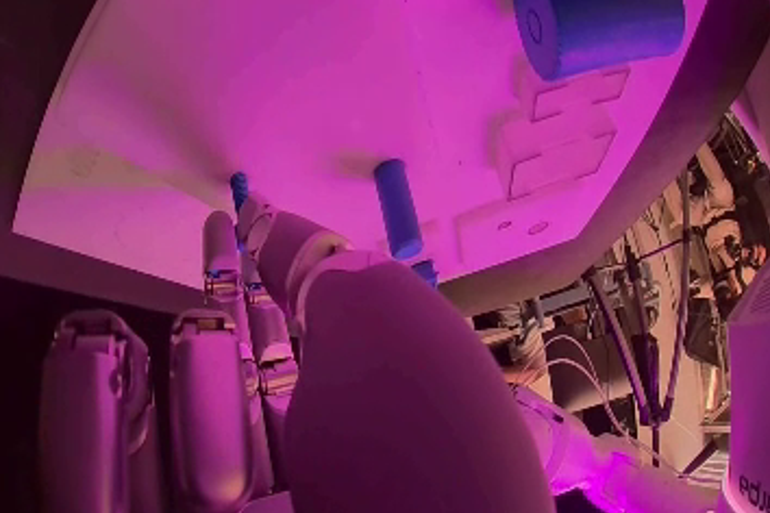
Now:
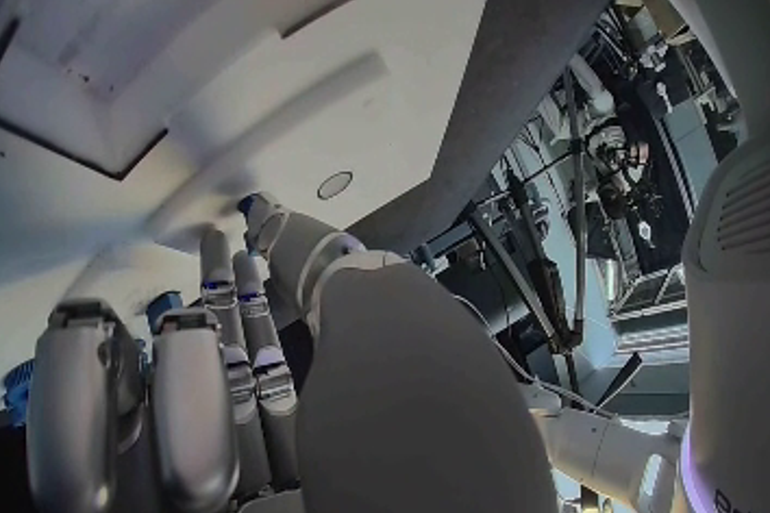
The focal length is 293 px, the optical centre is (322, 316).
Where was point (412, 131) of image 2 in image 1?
[579, 210]
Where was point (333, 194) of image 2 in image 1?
[531, 235]
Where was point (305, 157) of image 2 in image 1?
[536, 213]
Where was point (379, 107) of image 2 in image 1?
[572, 197]
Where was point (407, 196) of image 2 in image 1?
[558, 249]
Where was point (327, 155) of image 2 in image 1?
[543, 214]
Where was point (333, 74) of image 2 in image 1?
[563, 181]
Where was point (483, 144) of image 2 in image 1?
[613, 223]
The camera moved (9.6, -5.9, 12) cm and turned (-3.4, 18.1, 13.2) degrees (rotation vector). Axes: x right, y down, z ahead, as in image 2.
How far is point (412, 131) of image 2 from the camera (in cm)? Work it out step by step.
Match in image 1: (579, 210)
Lens distortion: too large to triangulate
Estimated depth: about 15.6 cm
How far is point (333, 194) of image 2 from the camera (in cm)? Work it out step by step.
Match in image 1: (531, 235)
Lens distortion: too large to triangulate
Estimated depth: about 17.4 cm
